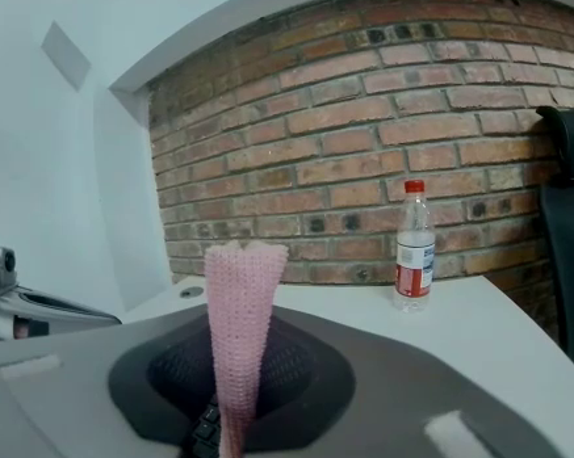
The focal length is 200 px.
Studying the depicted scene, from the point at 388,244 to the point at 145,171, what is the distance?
2.418 feet

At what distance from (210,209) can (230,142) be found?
196mm

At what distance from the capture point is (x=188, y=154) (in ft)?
1.691

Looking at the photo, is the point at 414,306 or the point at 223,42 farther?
the point at 223,42

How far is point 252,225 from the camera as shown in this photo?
50.7 cm

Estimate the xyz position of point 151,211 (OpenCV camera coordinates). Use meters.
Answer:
(-0.451, -0.051, 0.568)

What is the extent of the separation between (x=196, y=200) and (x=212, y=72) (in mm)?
385

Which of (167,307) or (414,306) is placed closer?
(414,306)

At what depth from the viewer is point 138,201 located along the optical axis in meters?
0.522

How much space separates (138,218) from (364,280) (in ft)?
2.197

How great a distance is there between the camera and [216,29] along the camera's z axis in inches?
12.95

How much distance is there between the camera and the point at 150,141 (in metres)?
0.546

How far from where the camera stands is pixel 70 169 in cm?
33.6

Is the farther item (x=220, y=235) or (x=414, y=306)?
(x=220, y=235)

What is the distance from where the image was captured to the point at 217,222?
534 mm

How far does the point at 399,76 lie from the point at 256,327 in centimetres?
52.7

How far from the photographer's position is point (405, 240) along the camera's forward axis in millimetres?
325

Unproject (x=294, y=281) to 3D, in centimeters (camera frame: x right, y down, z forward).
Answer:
(2.2, 13.3, 50.8)

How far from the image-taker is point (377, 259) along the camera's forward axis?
0.447 metres

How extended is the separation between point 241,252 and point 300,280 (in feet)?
1.478

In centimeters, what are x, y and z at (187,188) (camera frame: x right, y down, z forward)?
(-29.8, -12.2, 54.0)
